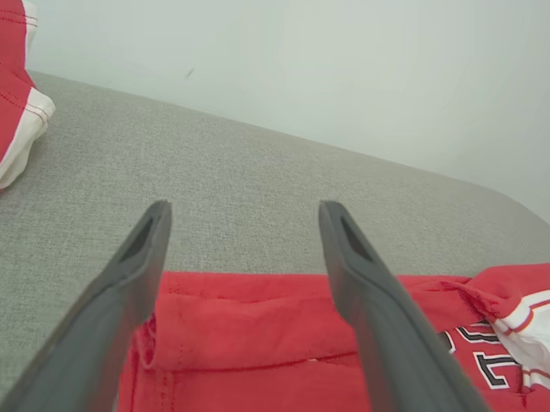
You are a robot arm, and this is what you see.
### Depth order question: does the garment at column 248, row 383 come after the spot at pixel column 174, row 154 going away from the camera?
No

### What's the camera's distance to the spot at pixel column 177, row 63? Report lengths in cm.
51.5 cm

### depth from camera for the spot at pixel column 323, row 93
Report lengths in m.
0.610 m

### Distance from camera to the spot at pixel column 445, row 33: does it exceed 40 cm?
Yes

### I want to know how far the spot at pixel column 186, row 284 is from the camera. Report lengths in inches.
8.0 in

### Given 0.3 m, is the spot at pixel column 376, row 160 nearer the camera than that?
No

